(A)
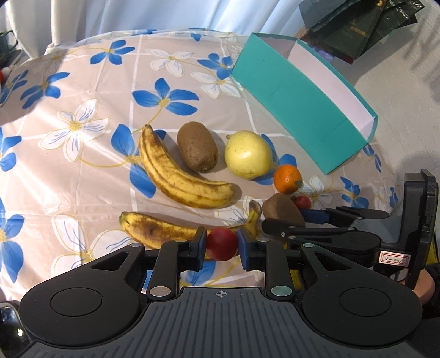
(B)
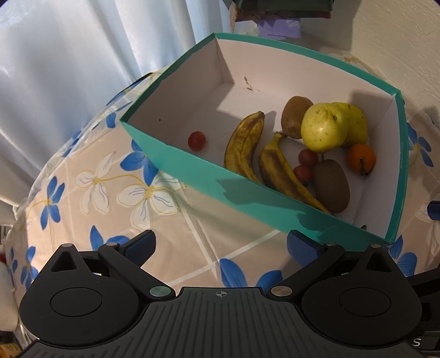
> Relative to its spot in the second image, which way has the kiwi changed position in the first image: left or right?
left
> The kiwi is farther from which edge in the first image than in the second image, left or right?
right
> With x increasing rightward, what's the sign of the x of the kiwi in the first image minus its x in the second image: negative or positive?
negative
